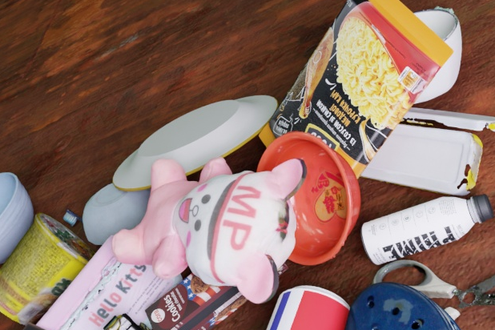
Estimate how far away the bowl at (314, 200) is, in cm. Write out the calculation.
Opposite edges: (287, 132), (334, 258)
True size ≈ 13.1 cm
Apparent size = sqrt((334 - 287)^2 + (258 - 132)^2) = 134 px
Focal length ≈ 730 px
Distance = focal length * true size / apparent size = 730 * 13.1 / 134 = 71.4 cm
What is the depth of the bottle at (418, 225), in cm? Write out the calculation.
Opposite edges: (363, 247), (490, 204)
True size ≈ 12.0 cm
Apparent size = sqrt((490 - 363)^2 + (247 - 204)^2) = 134 px
Distance = focal length * true size / apparent size = 730 * 12.0 / 134 = 65.4 cm
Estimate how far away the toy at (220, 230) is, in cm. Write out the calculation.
Opposite edges: (111, 241), (295, 240)
True size ≈ 17.9 cm
Apparent size = sqrt((295 - 111)^2 + (241 - 240)^2) = 184 px
Distance = focal length * true size / apparent size = 730 * 17.9 / 184 = 71.0 cm
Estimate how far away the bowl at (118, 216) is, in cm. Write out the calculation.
Opposite edges: (82, 226), (149, 191)
True size ≈ 9.3 cm
Apparent size = sqrt((149 - 82)^2 + (226 - 191)^2) = 76 px
Distance = focal length * true size / apparent size = 730 * 9.3 / 76 = 89.3 cm
